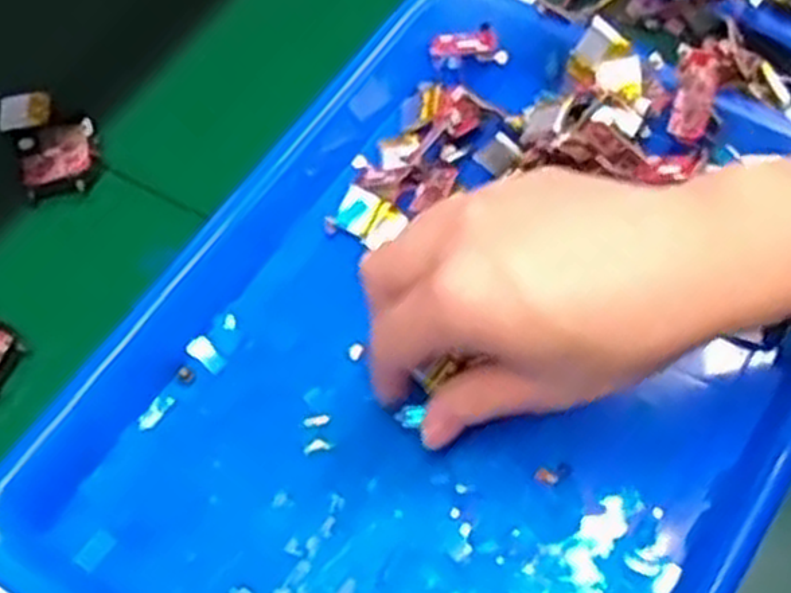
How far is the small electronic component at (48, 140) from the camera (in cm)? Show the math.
Edge pixels: (41, 91), (41, 201)
True span ≈ 5.1 cm
Apparent span = 201 - 91 = 110 px
Focal length ≈ 1030 px
Distance from the camera = focal length * true span / apparent span = 1030 * 5.1 / 110 = 47.8 cm
